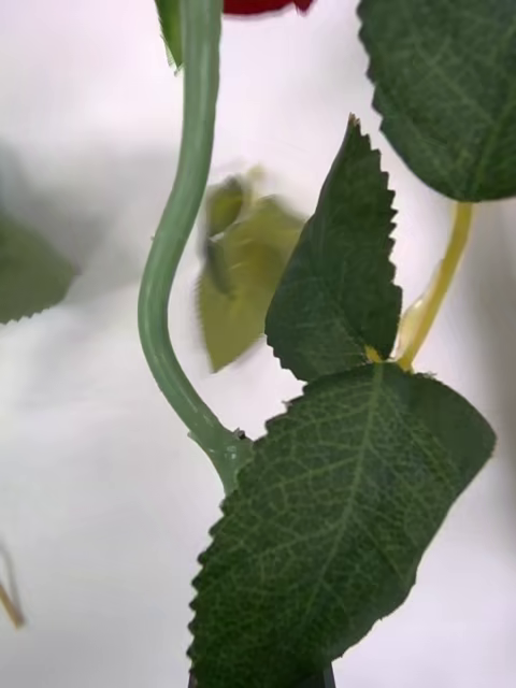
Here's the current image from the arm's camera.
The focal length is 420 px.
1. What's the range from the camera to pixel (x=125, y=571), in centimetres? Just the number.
26.5
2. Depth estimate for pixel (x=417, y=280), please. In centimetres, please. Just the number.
20.6
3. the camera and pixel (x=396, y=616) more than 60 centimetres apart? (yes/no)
no
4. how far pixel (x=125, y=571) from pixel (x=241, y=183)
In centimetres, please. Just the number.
24.1
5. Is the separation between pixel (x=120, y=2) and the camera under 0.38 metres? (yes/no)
yes
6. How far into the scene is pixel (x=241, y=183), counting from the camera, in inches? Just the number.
7.8
